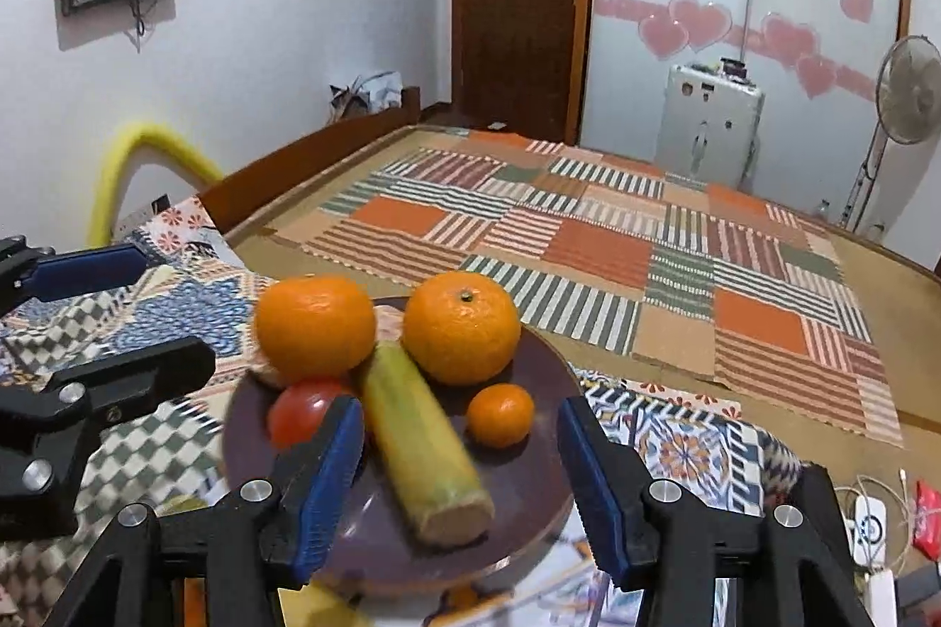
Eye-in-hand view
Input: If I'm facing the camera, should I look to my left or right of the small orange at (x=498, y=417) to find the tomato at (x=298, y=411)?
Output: right
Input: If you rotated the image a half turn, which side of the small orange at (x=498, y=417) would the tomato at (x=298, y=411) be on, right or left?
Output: right
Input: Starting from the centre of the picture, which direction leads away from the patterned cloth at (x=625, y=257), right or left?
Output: left
